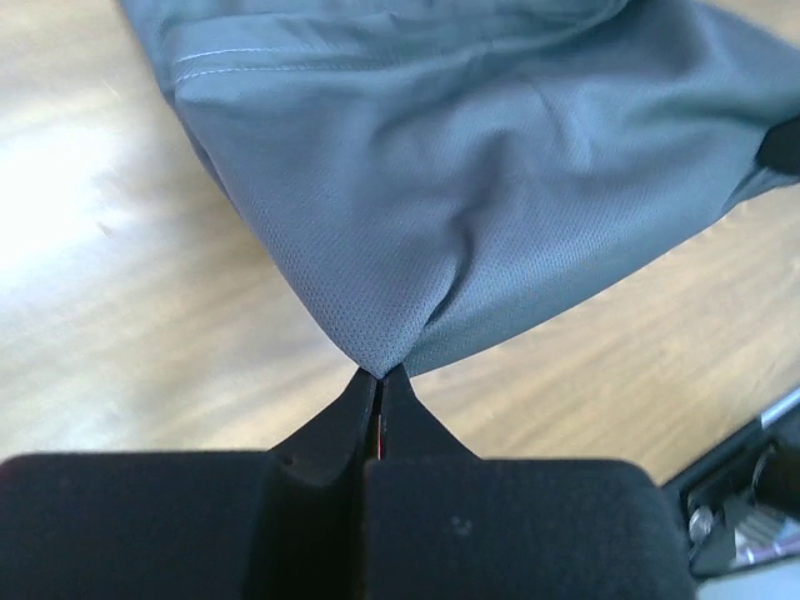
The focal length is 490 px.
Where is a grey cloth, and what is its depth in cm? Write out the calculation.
Location: (448, 169)
Edges: (223, 188), (769, 188)
Size in the image = 769 - 223 = 546 px
Physical size ≈ 20.6 cm
Distance = focal length × physical size / size in the image = 490 × 20.6 / 546 = 18.5 cm
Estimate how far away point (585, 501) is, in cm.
3.1
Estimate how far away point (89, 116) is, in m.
0.201
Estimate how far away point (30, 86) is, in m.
0.192
